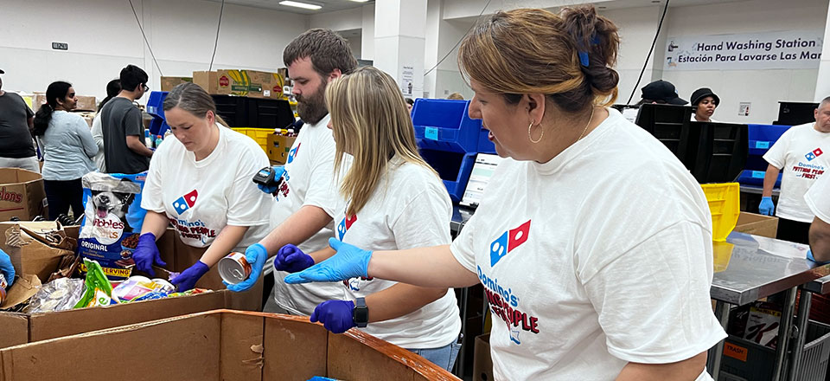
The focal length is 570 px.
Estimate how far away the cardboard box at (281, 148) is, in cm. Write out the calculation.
Endpoints: (280, 133), (280, 164)
Actual span ≈ 27.8 cm
Span in pixels = 164 − 133 = 31 px
Depth = focal length × actual span / span in pixels = 570 × 27.8 / 31 = 511.2 cm
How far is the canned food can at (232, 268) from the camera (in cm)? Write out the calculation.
Endpoints: (217, 268), (251, 268)
Actual span ≈ 8.8 cm
Span in pixels = 251 − 217 = 34 px
Depth = focal length × actual span / span in pixels = 570 × 8.8 / 34 = 147.5 cm
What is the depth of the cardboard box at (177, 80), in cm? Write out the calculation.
Endpoints: (160, 81), (192, 81)
Actual span ≈ 39.0 cm
Span in pixels = 192 − 160 = 32 px
Depth = focal length × actual span / span in pixels = 570 × 39.0 / 32 = 694.7 cm
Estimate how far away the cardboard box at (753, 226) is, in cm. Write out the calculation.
Endpoints: (737, 221), (776, 228)
Actual span ≈ 19.2 cm
Span in pixels = √((776 − 737)² + (228 − 221)²) = 40 px
Depth = focal length × actual span / span in pixels = 570 × 19.2 / 40 = 273.6 cm
